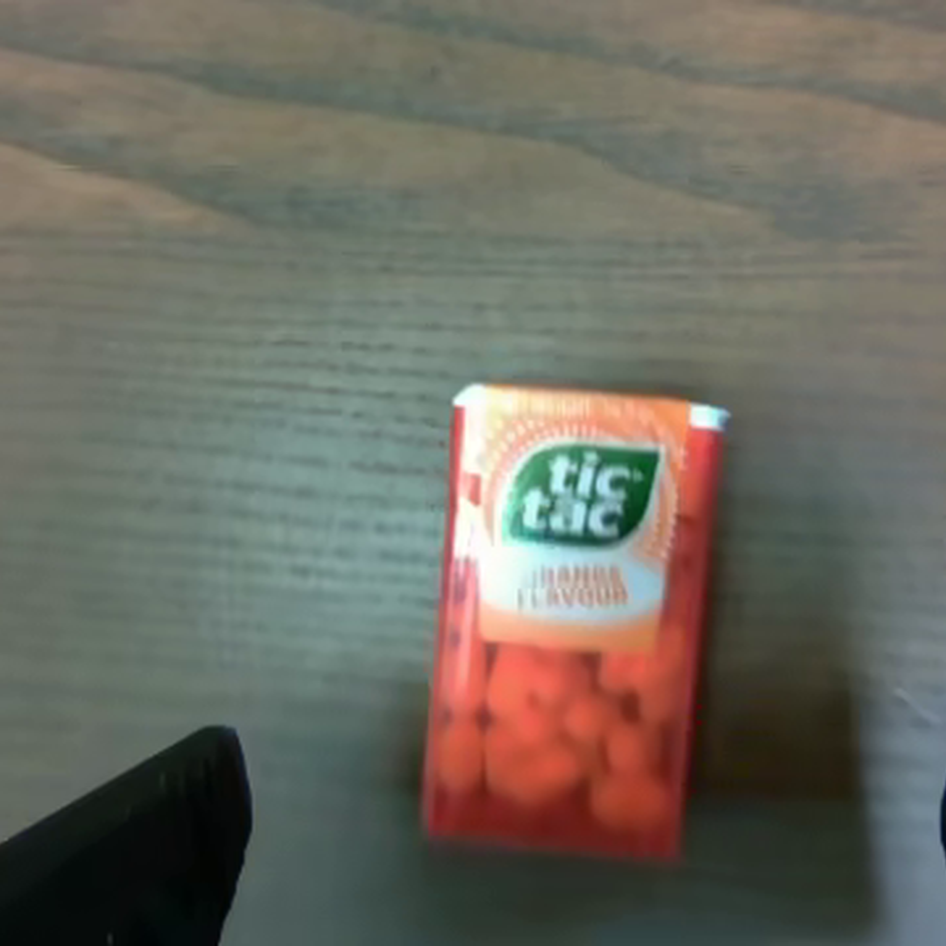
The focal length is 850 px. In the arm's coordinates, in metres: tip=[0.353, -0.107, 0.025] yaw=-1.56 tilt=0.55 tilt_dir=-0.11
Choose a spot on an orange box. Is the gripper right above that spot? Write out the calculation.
Orange box: at (576, 618)
Spot straight below the gripper: (578, 759)
Error right in the picture ≈ -0.001 m
Error up in the picture ≈ 0.018 m
Picture right, in the arm's axes = (cos(yaw), sin(yaw)) = (cos(-1.56), sin(-1.56)) = (0.011, -1.000)
Picture up, in the arm's axes = (-sin(yaw), cos(yaw)) = (1.000, 0.011)
Move = error right × picture right + error up × picture up = -0.001 × (0.011, -1.000) + 0.018 × (1.000, 0.011) = (0.018, 0.001) m
Target = tip + move = (0.353, -0.107) + (0.018, 0.001) = (0.371, -0.106) m
Length of the move = √(0.018² + 0.001²) = 0.018 m
Lined up (within 0.02 m)? 0.018 < 0.02, so yes
